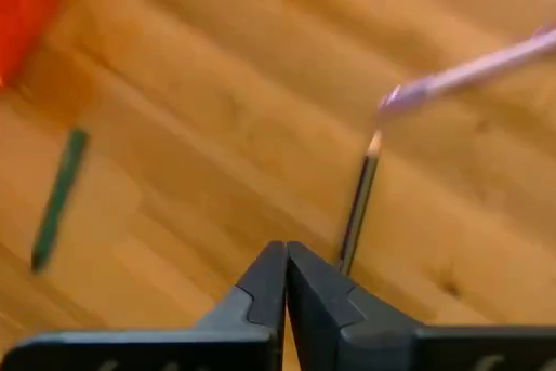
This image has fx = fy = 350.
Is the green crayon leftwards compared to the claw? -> Yes.
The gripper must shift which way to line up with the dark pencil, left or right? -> right
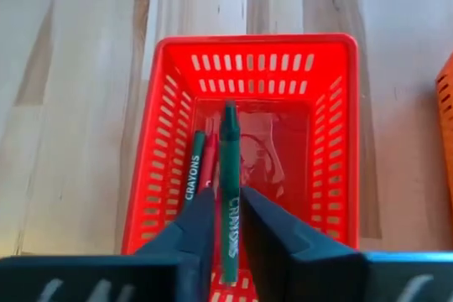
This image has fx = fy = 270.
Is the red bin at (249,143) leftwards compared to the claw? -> No.
